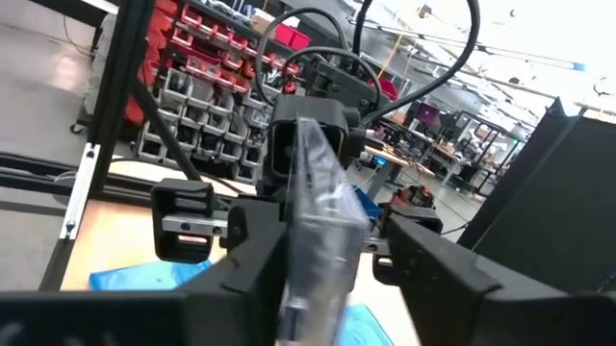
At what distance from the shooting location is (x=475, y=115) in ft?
15.812

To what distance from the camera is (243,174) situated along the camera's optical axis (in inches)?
93.94

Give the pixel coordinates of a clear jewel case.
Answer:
[322,216]

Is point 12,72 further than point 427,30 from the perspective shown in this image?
No

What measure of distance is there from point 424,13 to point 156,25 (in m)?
4.105

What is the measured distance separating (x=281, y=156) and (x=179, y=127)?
205.2 centimetres

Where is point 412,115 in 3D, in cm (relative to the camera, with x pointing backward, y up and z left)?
(-469.0, 88.9, -154.9)

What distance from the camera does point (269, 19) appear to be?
2.041 m

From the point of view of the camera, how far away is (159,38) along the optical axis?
1.993 metres

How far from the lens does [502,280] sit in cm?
6.2

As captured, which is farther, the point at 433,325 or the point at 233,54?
the point at 233,54

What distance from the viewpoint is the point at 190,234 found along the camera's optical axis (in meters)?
0.208

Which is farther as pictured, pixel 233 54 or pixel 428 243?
pixel 233 54

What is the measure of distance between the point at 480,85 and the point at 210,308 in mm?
5582

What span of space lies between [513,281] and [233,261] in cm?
5.9

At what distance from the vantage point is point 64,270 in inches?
15.88

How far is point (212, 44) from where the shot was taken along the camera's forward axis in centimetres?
198.3

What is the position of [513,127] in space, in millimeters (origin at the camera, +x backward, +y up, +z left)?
(-4730, 726, -3127)
